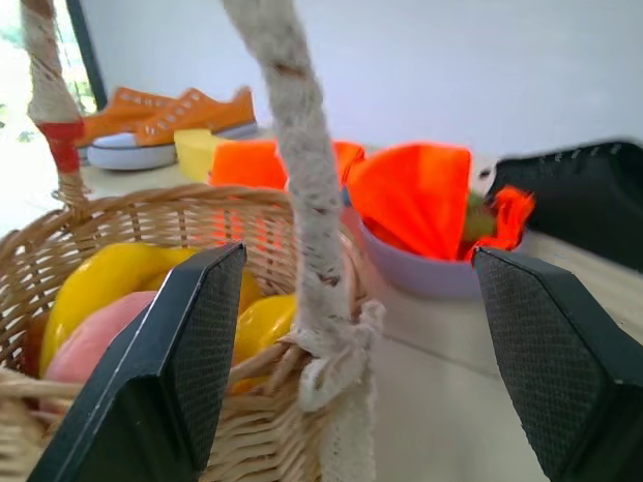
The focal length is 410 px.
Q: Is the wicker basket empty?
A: No, the basket has yellow and pink fruit-like items in it.
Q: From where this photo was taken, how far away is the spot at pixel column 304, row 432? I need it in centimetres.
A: Roughly 14.5 cm from the viewpoint.
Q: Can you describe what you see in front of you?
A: Between two dark gripper fingers, I see a wicker basket with a wrapped handle holding yellow and pink fruit-like items, with a pale purple bowl containing bright orange cloth, orange shoes, a yellow object and a black object behind it on a light surface.
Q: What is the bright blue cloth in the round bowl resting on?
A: The cloth in the bowl is bright orange rather than blue, and it rests on other things in the bowl that can't be made out clearly.
